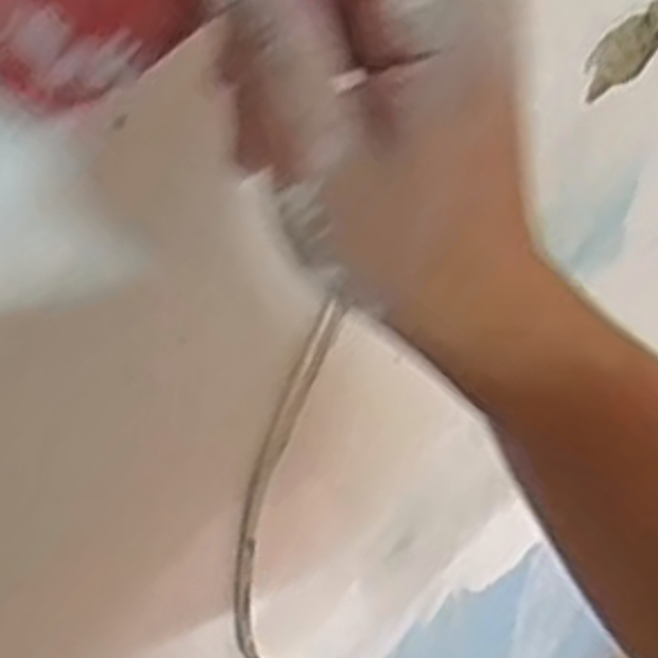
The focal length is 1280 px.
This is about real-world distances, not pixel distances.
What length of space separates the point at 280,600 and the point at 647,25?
355 millimetres

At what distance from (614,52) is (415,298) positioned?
0.327 metres

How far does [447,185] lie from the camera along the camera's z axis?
0.319 m

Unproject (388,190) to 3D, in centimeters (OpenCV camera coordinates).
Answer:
(1.5, -3.4, 31.4)

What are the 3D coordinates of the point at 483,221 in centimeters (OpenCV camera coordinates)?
(4.0, -2.8, 33.2)

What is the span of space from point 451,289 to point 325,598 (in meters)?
0.434

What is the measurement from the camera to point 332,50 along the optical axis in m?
0.312

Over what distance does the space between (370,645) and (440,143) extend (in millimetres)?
582

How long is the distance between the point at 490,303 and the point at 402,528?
1.507 ft

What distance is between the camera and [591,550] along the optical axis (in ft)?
1.282

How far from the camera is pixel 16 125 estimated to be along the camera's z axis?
36.1 centimetres

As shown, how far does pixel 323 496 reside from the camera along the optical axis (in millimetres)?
676

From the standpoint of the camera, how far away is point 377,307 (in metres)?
0.338

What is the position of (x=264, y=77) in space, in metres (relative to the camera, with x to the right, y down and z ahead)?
(-0.016, -0.064, 0.320)

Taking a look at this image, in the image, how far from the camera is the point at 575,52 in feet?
1.907

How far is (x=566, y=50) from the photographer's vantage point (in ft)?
1.872

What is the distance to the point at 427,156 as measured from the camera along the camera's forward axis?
312mm
